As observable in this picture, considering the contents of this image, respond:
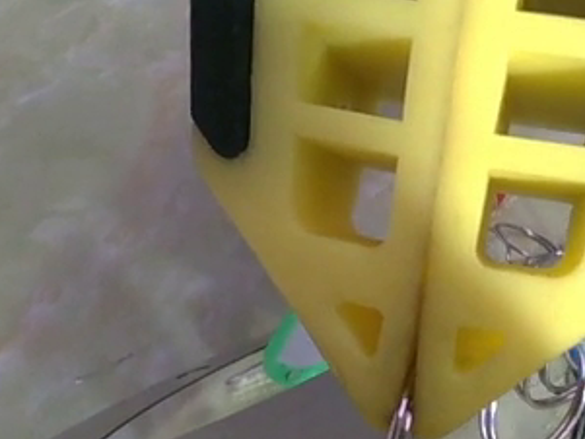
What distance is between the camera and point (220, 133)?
0.076 metres

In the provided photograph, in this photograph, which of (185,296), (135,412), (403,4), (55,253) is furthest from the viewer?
(55,253)

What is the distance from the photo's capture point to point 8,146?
0.329 meters

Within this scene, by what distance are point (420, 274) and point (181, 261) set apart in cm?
19.9

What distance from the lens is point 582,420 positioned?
0.198 metres

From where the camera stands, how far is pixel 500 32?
0.211 feet

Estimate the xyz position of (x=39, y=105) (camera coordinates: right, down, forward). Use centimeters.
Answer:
(-10.7, -4.9, 34.5)

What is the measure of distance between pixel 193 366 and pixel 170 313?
0.023 m

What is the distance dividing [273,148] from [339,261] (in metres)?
0.013

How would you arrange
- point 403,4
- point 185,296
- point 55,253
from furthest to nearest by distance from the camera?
point 55,253 > point 185,296 > point 403,4

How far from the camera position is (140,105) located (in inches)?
13.14

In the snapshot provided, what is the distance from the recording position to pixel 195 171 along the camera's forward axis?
0.299 metres

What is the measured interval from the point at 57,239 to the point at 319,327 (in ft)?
0.730

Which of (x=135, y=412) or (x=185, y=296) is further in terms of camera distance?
(x=185, y=296)

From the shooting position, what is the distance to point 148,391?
0.762ft

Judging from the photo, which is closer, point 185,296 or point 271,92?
point 271,92

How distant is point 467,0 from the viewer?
0.064 metres

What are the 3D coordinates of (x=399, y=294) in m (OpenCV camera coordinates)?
(0.011, 0.008, 0.076)

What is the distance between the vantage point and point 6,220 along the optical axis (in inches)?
11.72

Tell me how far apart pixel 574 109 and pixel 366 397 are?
3.7cm

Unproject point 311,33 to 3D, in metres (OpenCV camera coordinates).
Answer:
(0.002, -0.017, 0.071)

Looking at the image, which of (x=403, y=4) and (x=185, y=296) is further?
(x=185, y=296)
